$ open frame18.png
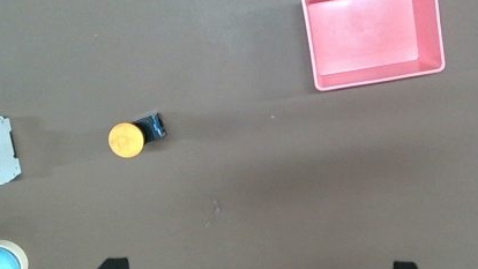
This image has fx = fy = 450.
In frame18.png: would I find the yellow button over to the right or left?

left

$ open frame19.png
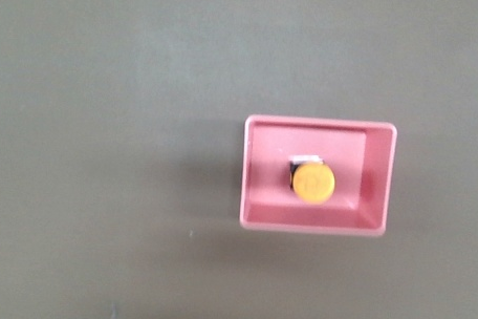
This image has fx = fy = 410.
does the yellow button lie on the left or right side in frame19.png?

right

